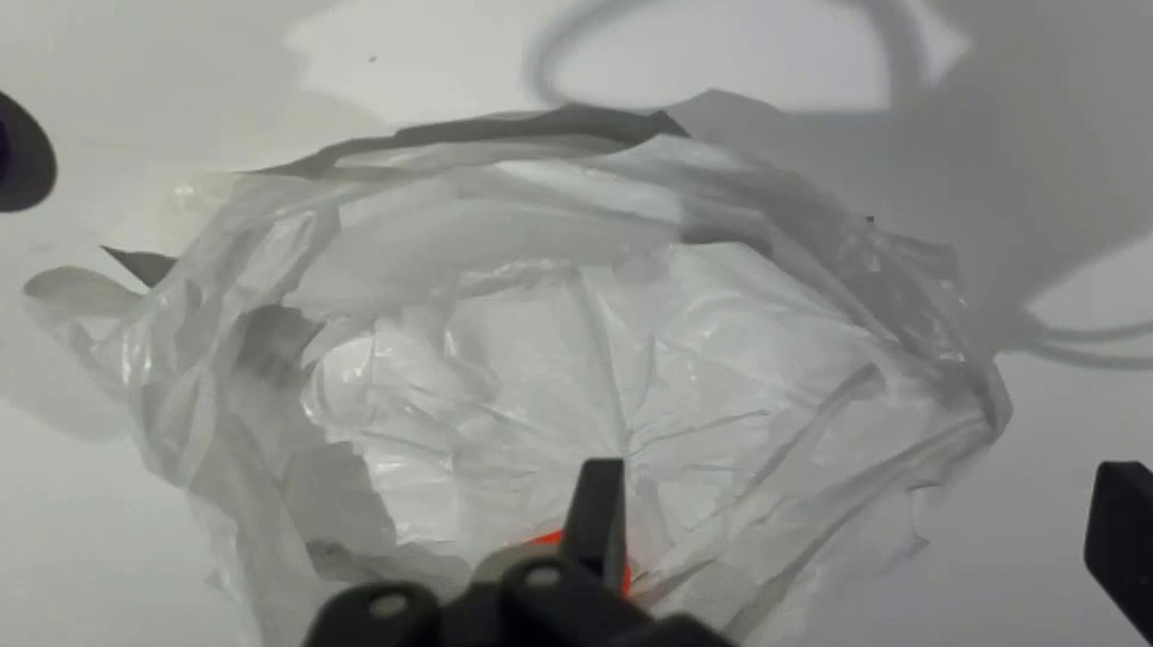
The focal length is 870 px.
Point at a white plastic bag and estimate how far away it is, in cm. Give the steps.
Pixel: (452, 316)
Opposite edges: (130, 412), (995, 372)
Size in pixels = √((995 − 130)² + (412 − 372)²) = 866 px
True size ≈ 29.7 cm
Depth = focal length × true size ÷ size in pixels = 870 × 29.7 ÷ 866 = 29.8 cm
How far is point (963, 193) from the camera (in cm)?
32.7
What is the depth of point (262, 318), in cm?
31.3
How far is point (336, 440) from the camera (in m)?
0.36
